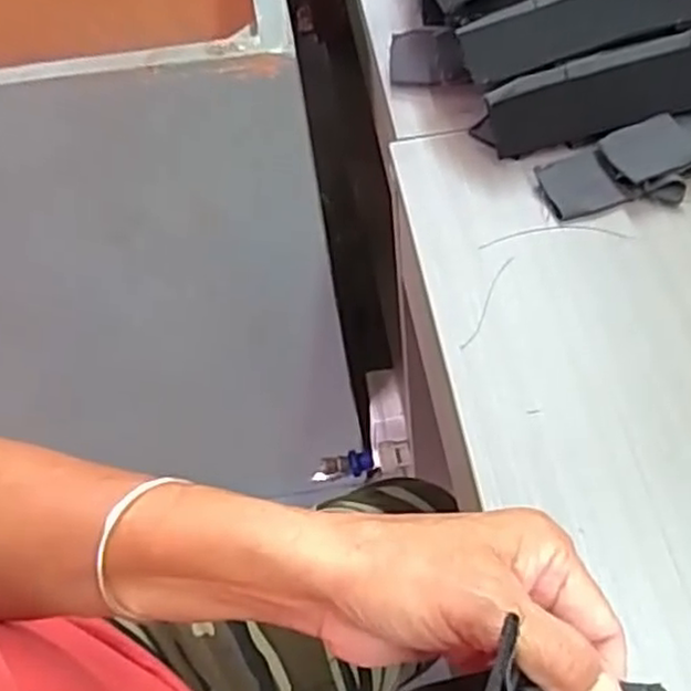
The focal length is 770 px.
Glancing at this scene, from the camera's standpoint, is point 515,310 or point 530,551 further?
point 515,310

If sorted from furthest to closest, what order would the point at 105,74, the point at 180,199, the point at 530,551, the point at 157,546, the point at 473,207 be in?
the point at 180,199 > the point at 105,74 > the point at 473,207 > the point at 157,546 > the point at 530,551

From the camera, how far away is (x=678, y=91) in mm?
500

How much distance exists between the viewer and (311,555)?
25.0 cm

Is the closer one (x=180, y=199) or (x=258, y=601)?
(x=258, y=601)

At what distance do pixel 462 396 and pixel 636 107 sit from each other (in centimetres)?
23.4

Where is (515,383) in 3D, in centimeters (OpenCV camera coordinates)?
(9.4, 2.2, 41.6)

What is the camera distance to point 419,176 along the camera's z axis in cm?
52.9

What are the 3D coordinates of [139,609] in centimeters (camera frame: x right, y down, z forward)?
(-7.8, 10.2, 29.3)

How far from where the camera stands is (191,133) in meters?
0.66

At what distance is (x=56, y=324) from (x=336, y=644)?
23.58 inches

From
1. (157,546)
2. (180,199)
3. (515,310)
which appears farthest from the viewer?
(180,199)

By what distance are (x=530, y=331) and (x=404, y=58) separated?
24.5 centimetres

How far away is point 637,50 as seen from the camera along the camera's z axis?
1.620ft

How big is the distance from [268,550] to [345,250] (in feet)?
3.46

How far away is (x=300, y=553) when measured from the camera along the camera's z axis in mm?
252

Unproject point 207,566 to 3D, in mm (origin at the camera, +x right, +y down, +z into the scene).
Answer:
(-49, 80, 274)

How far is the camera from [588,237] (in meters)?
0.47

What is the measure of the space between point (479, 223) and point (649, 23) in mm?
165

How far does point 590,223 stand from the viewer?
481mm

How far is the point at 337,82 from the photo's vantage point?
1.60 m

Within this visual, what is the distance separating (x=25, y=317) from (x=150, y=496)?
1.778 feet

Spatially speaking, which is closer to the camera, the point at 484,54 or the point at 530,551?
the point at 530,551
